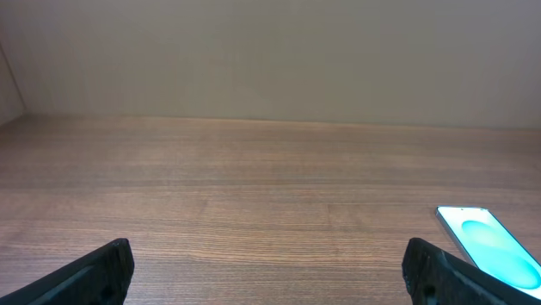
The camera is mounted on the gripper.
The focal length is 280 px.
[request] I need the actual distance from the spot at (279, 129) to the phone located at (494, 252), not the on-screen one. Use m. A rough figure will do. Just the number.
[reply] 0.40
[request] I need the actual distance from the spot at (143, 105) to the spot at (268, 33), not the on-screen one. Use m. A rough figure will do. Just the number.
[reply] 0.32
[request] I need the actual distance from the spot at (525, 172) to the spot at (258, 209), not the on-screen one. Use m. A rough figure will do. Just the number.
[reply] 0.47
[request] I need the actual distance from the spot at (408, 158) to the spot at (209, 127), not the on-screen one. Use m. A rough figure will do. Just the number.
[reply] 0.40
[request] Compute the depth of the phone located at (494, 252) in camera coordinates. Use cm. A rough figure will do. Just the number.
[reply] 31
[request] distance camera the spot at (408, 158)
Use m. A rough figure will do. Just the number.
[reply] 0.51
